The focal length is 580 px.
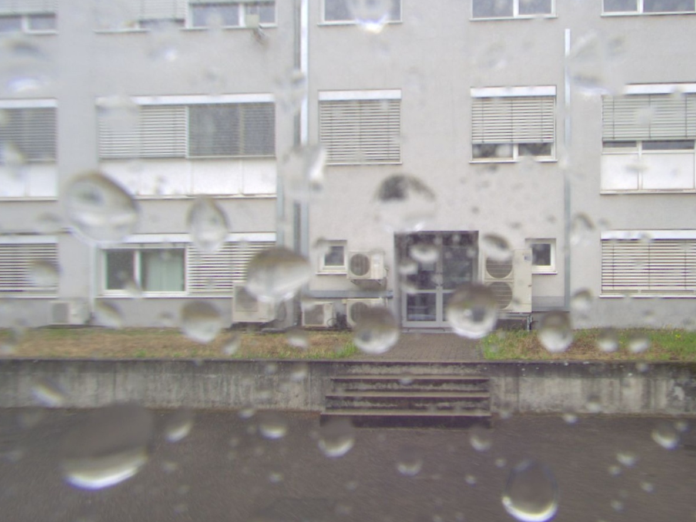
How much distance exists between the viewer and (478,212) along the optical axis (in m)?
12.7

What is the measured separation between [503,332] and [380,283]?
3.01 m

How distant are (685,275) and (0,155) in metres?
19.1

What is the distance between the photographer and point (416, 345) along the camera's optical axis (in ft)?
30.9

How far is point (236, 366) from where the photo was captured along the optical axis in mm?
7835

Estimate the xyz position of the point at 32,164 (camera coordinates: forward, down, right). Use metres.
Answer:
(15.06, -2.18, -7.41)

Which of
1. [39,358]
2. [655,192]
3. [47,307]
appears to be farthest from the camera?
[47,307]

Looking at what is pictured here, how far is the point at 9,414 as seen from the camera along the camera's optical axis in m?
8.10

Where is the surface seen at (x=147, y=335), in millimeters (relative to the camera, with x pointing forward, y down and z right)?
(11757, 1411, -3831)

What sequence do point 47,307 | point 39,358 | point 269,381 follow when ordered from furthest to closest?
point 47,307 → point 39,358 → point 269,381

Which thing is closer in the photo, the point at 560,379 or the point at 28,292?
the point at 560,379

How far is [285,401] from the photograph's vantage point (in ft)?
25.1

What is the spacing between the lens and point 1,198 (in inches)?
590

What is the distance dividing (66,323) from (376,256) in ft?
24.0

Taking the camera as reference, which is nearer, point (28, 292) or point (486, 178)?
point (486, 178)

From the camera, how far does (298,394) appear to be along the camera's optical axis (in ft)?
25.0

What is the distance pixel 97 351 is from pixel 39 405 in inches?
41.2

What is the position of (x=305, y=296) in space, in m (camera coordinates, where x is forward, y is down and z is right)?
(13.28, 0.79, -0.92)

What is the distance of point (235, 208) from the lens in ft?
45.3

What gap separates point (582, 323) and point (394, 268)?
14.3ft

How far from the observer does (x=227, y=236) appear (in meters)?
13.9

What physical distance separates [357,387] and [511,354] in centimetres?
222

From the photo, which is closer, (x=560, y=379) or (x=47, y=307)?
(x=560, y=379)
